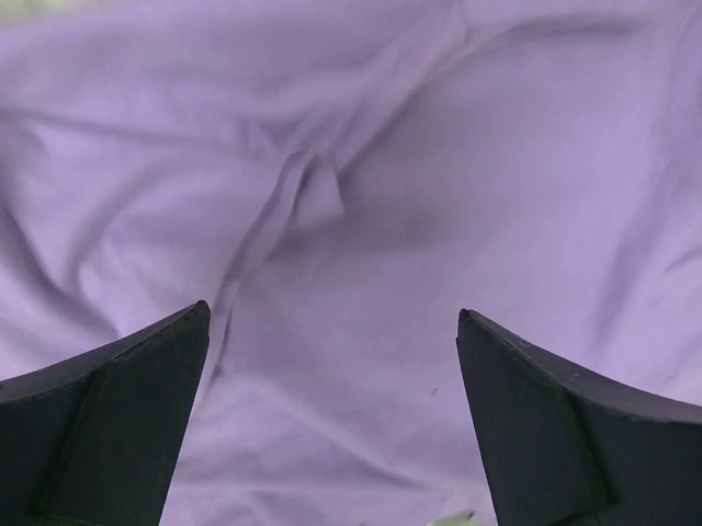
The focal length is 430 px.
Operator: Give me the depth of the lavender cloth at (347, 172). Answer in a sentence.
Robot: The photo places the lavender cloth at a depth of 21.6 cm.
Operator: sideways move needed to align with the lavender cloth? Answer in a sentence.
Robot: The off-center distance of the lavender cloth from the gripper centerline is 0.4 cm to the right.
